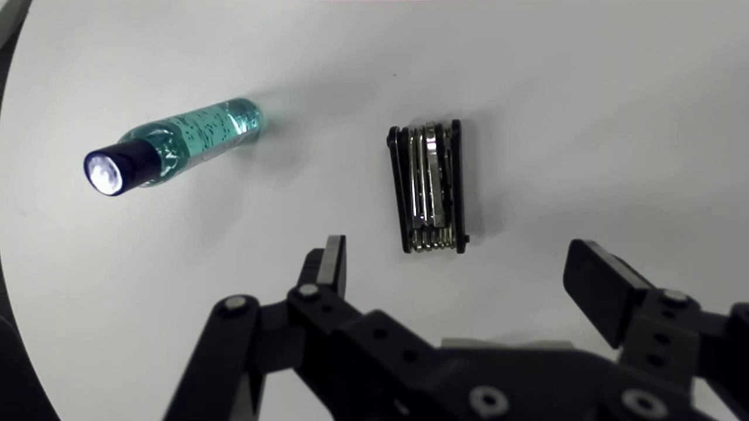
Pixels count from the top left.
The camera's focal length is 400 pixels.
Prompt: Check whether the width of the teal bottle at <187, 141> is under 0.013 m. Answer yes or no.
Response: No

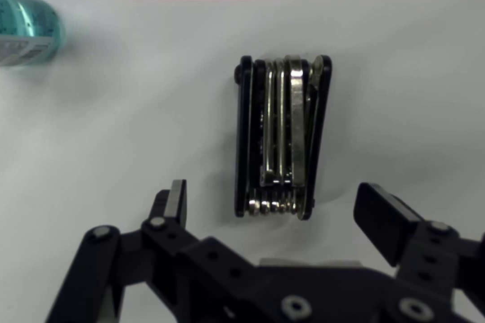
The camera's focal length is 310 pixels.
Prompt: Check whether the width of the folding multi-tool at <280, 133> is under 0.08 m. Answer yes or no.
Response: Yes

